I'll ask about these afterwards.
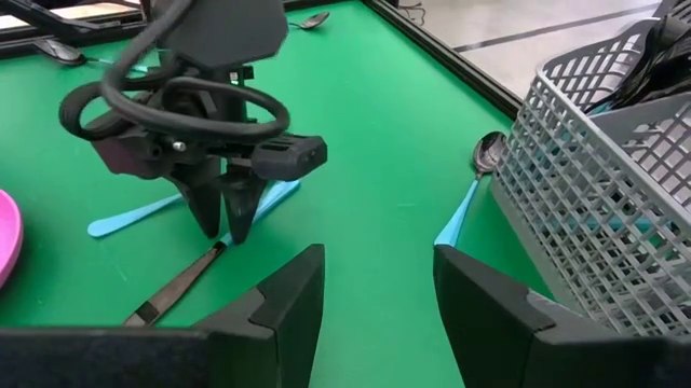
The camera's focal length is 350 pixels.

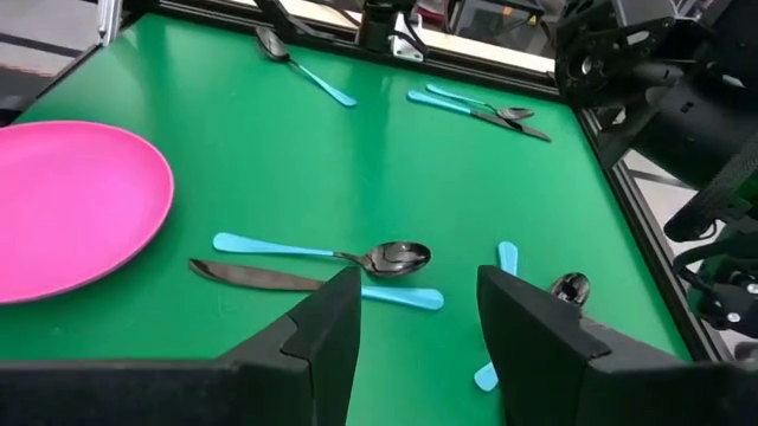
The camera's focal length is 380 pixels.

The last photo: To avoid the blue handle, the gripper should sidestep right.
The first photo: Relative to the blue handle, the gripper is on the right.
